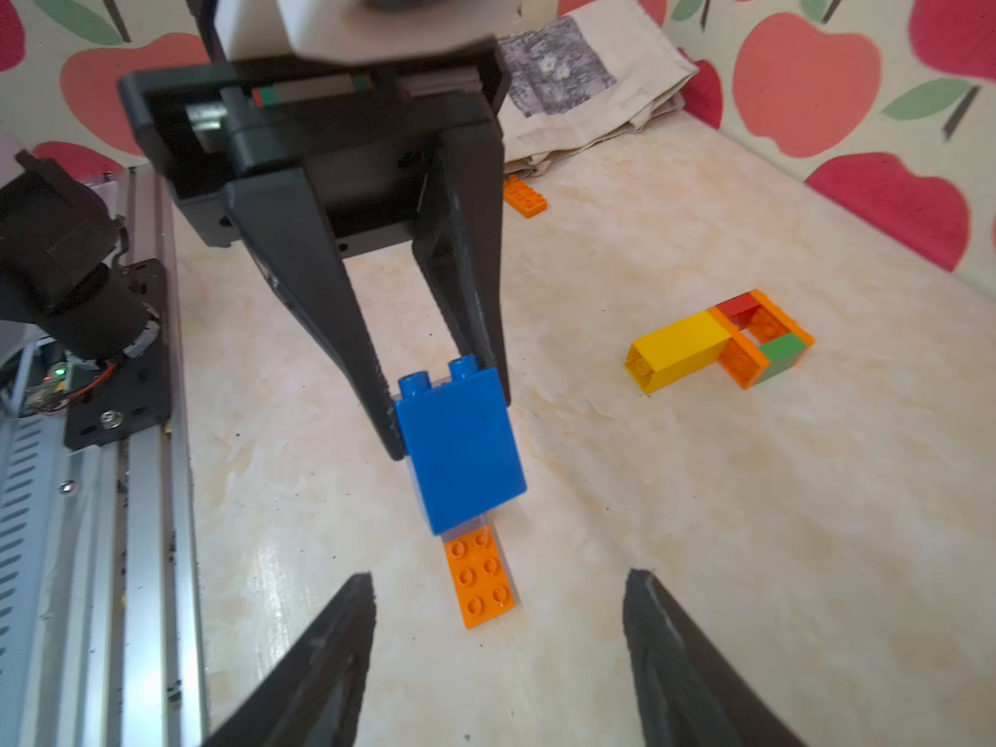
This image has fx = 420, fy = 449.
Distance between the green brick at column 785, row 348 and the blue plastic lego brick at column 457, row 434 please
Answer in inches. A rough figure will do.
13

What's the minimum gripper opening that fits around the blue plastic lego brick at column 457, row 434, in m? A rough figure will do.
0.03

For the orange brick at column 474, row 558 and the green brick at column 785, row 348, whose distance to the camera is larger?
green brick

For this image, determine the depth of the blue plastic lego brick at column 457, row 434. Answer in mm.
122

